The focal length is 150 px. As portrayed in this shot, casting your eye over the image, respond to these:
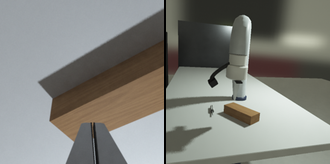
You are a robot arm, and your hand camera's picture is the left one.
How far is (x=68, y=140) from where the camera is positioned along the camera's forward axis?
282 millimetres

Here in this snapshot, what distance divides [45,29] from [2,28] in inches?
1.71

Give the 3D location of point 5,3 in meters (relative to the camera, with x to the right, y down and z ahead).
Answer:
(-0.071, -0.074, 0.146)

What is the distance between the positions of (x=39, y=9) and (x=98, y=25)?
60mm

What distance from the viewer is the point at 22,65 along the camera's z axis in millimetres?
186

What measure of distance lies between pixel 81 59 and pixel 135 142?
210mm

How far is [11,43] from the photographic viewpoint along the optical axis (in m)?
0.170

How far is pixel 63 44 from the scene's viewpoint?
17.3cm

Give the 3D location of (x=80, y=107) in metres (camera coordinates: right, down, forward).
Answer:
(-0.002, 0.029, 0.176)

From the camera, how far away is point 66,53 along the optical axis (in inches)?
7.10

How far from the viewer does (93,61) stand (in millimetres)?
188

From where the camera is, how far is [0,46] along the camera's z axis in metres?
0.171

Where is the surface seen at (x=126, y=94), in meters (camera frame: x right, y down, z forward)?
(0.049, 0.014, 0.169)

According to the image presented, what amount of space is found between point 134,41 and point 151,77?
0.153ft

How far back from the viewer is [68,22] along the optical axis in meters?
0.160

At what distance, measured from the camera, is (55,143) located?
0.935 feet

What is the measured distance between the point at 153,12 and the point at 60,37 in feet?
0.326
